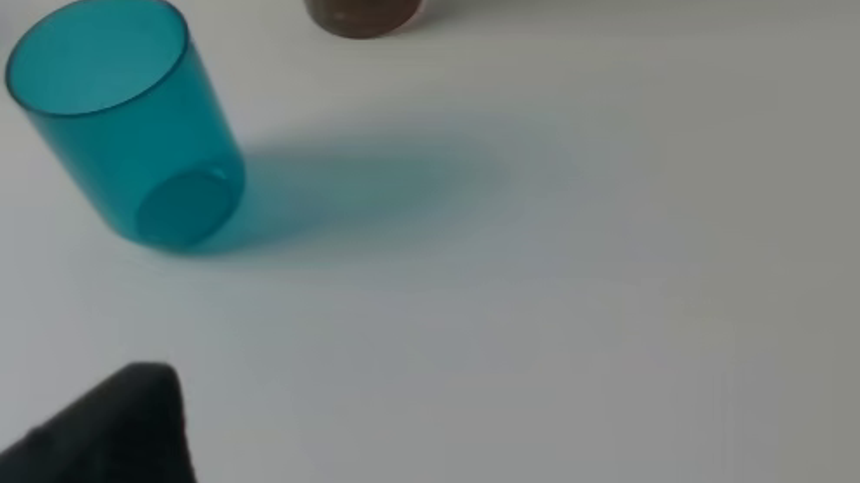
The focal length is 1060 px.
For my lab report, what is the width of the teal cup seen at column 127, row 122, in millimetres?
about 63 millimetres
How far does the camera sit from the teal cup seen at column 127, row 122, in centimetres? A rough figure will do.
about 39 centimetres
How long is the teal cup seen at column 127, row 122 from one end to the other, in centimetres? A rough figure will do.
about 11 centimetres
